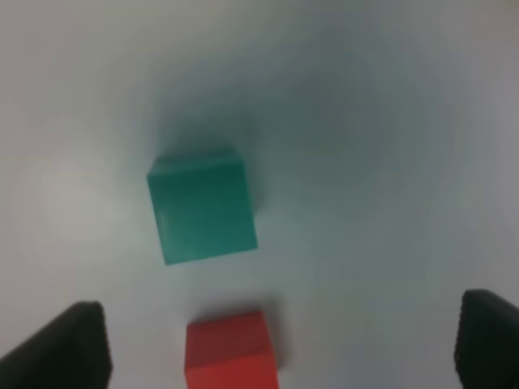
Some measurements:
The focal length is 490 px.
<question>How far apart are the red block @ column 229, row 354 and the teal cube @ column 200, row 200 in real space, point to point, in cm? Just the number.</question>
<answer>7.6</answer>
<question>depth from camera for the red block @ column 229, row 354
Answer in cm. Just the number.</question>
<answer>22.8</answer>
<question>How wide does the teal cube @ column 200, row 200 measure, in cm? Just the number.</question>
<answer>3.9</answer>
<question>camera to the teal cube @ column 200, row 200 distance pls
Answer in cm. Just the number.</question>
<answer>20.3</answer>
